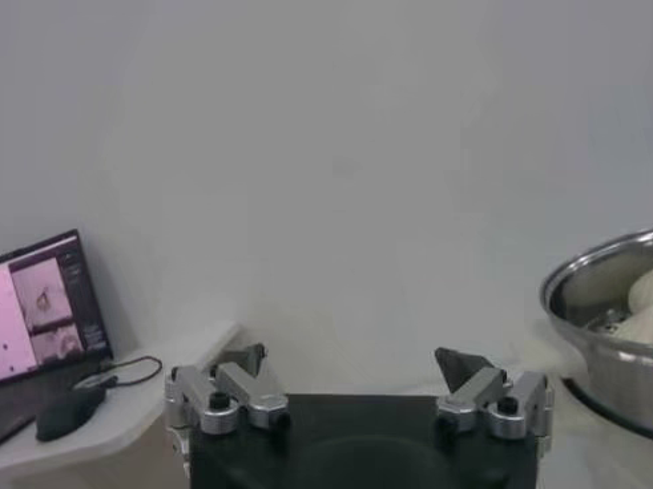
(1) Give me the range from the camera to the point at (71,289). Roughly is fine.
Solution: About 83 cm from the camera.
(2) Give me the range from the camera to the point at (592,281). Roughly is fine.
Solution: About 46 cm from the camera.
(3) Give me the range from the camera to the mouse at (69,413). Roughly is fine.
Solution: About 55 cm from the camera.
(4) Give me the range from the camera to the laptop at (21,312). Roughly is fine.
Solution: About 86 cm from the camera.
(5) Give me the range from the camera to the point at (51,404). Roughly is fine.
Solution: About 57 cm from the camera.
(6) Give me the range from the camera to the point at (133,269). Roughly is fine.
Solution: About 83 cm from the camera.
